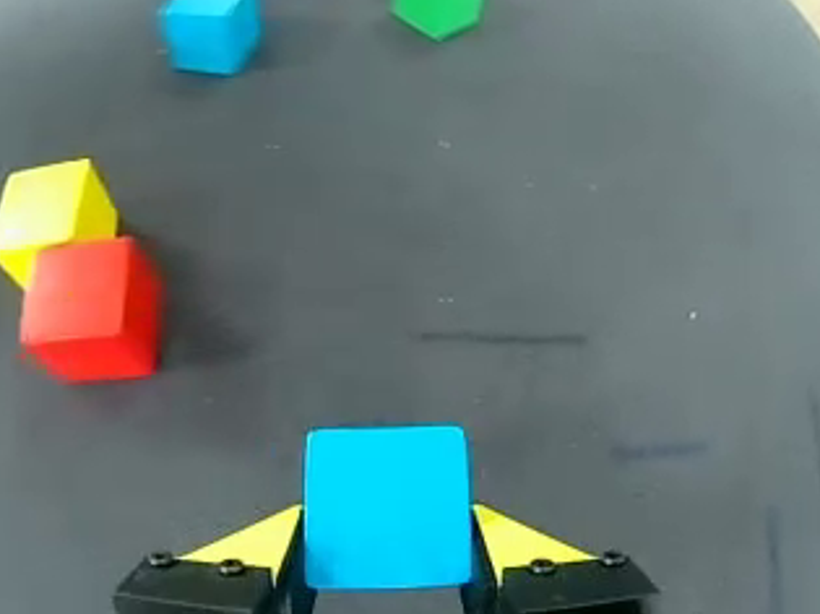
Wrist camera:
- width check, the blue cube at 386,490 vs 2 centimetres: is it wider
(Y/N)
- Y
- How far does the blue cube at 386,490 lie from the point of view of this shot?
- 9.8 centimetres
